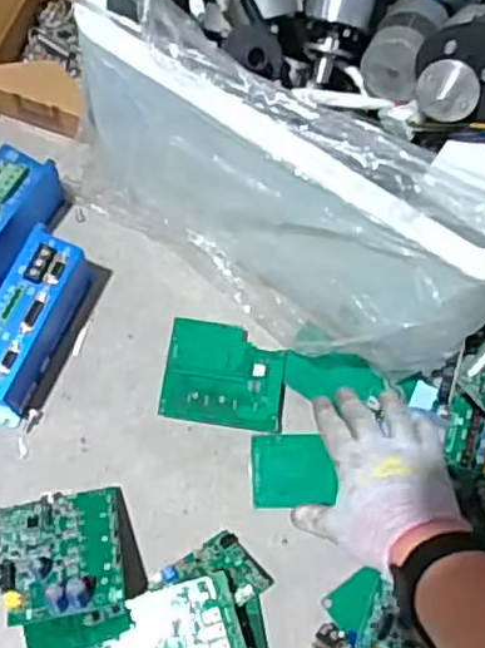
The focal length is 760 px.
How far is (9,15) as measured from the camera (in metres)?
0.745

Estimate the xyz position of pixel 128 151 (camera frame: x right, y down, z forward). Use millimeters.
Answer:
(-101, -151, 676)

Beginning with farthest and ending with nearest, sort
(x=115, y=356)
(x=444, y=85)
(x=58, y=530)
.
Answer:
(x=115, y=356) > (x=58, y=530) > (x=444, y=85)

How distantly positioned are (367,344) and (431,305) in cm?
6.8

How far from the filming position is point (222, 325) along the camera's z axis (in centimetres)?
68.9

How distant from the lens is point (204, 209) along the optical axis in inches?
26.59

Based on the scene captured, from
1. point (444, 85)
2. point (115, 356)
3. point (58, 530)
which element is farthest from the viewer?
point (115, 356)

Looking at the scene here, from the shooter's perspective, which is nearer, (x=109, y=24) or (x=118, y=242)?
(x=109, y=24)

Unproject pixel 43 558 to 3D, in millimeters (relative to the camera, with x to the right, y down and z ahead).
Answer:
(-159, 186, 588)

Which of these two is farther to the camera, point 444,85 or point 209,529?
point 209,529

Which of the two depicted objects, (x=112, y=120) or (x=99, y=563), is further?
(x=112, y=120)

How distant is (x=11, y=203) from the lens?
65.6 centimetres

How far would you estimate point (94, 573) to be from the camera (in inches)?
22.70

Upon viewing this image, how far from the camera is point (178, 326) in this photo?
0.686 m

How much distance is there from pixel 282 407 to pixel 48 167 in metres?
0.300

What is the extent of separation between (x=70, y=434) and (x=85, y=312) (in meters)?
0.116

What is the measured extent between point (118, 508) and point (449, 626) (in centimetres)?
29.5

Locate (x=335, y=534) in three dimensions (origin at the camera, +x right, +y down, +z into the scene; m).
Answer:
(0.070, 0.160, 0.567)

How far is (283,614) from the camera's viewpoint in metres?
0.629

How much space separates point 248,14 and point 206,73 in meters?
0.066

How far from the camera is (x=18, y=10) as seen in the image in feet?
2.465

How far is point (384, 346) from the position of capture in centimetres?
60.4

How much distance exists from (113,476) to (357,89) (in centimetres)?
39.4
